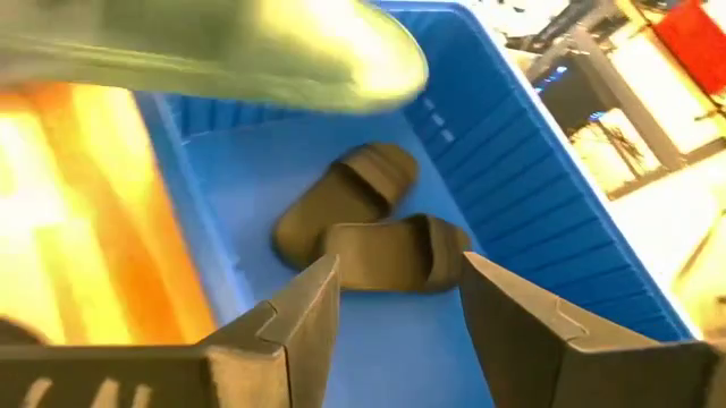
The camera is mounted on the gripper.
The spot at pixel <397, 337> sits 0.461 m from the camera.
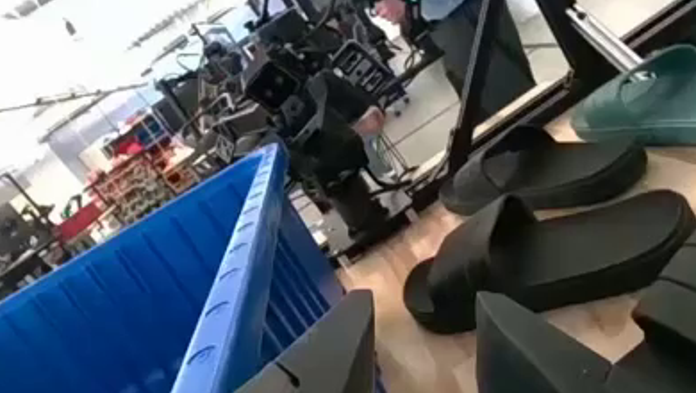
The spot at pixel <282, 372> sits 0.071 m from the camera.
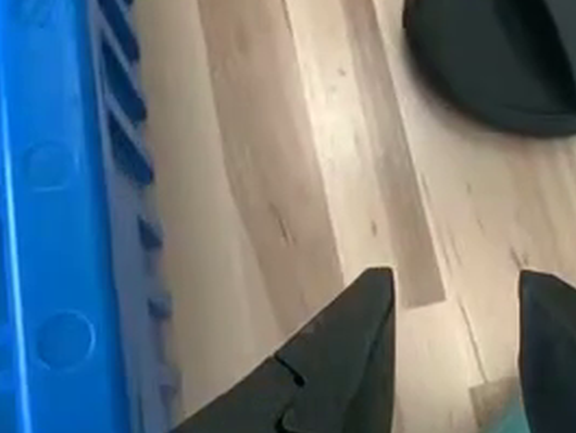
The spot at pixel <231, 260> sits 0.335 m from the camera.
